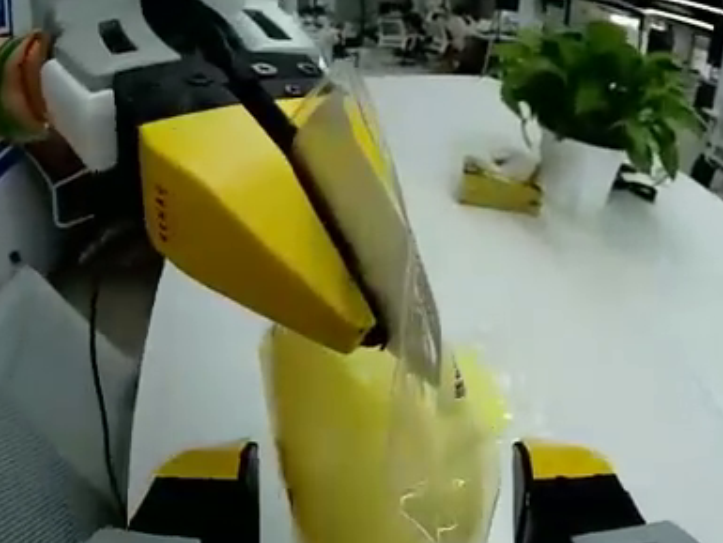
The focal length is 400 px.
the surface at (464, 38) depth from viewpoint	186.6 in
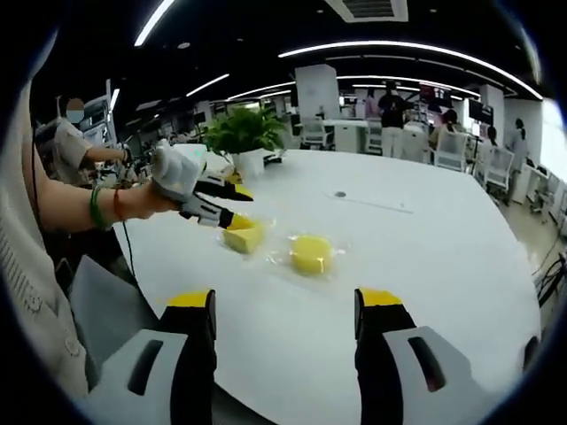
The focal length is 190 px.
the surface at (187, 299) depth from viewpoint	3.4 in
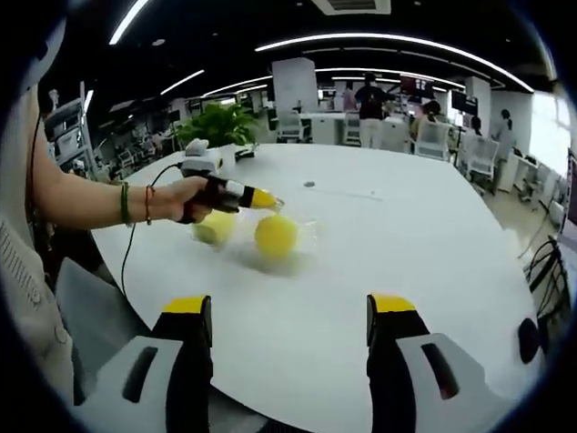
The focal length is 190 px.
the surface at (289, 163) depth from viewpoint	34.2 in
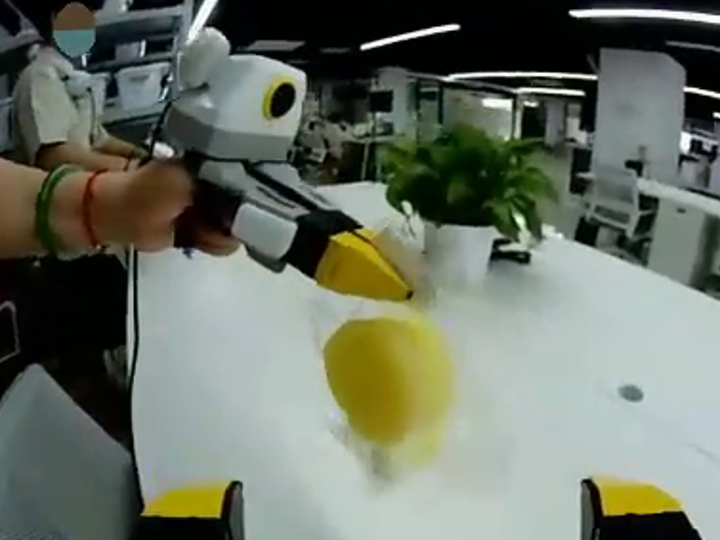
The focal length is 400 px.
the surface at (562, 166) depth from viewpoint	178.6 in
